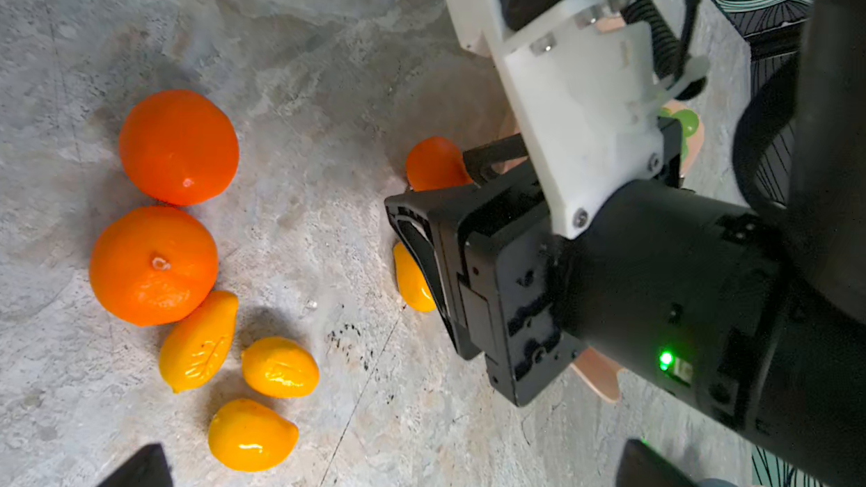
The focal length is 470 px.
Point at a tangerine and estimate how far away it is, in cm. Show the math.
Position in the image: (156, 258)
Opposite edges: (112, 224), (195, 307)
Size in the image = √((195 − 112)² + (307 − 224)²) = 117 px
True size ≈ 4.1 cm
Distance = focal length × true size / size in the image = 470 × 4.1 / 117 = 16.5 cm
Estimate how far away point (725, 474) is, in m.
0.55
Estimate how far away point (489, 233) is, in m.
0.15
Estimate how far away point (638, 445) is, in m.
0.09
